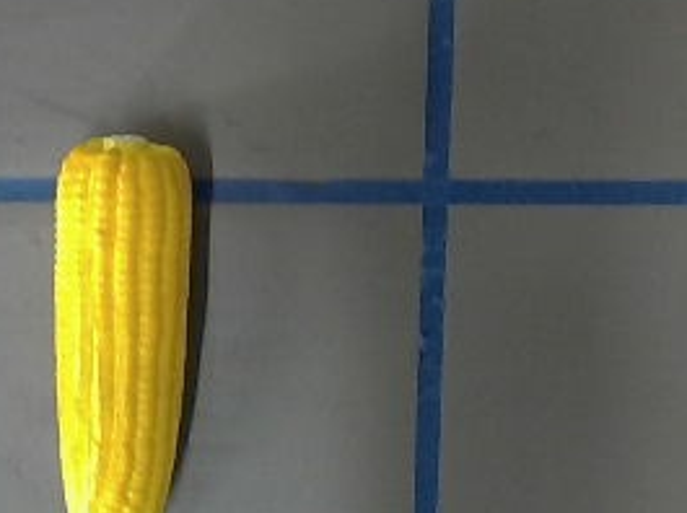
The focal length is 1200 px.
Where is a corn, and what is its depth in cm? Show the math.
Position in the image: (120, 193)
Edge pixels: (58, 371), (182, 371)
Apparent size = 182 − 58 = 124 px
Real size ≈ 4.6 cm
Depth = focal length × real size ÷ apparent size = 1200 × 4.6 ÷ 124 = 44.5 cm
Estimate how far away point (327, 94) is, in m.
0.463
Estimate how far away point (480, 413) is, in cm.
48.8
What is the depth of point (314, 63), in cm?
46.1
